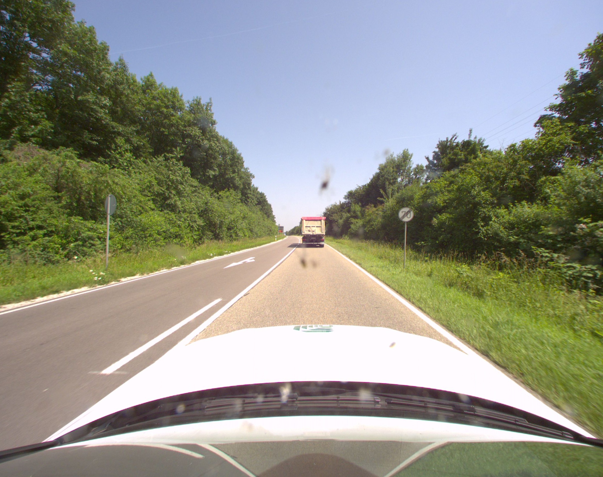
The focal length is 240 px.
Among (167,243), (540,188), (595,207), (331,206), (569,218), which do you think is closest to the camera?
(595,207)

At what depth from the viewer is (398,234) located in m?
21.3

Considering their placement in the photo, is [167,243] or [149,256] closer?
[149,256]

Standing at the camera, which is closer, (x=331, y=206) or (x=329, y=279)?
(x=329, y=279)

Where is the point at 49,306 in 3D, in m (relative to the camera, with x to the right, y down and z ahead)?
(-5.35, 1.42, 5.47)

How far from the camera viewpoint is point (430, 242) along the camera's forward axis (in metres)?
13.4

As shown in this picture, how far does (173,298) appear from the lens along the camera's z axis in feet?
19.6

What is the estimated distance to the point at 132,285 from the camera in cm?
747

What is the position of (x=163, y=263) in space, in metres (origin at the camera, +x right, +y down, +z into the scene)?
(-6.57, 1.15, 12.04)

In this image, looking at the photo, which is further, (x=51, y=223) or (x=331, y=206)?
(x=331, y=206)

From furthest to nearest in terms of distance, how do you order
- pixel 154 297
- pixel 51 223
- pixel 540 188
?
1. pixel 540 188
2. pixel 51 223
3. pixel 154 297

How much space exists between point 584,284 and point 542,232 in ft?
6.43

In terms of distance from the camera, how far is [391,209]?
2408cm

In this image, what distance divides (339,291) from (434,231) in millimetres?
11036

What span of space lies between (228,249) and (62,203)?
10384 millimetres

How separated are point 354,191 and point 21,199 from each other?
59089 millimetres

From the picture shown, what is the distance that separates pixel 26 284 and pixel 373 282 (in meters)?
9.39

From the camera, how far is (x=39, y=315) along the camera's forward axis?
15.9ft

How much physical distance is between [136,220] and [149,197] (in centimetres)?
577

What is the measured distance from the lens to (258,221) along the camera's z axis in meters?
55.1

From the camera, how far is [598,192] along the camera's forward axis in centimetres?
691

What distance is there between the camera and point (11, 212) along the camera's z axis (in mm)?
9717

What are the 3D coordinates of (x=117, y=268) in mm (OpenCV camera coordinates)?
(-6850, 1099, 9464)
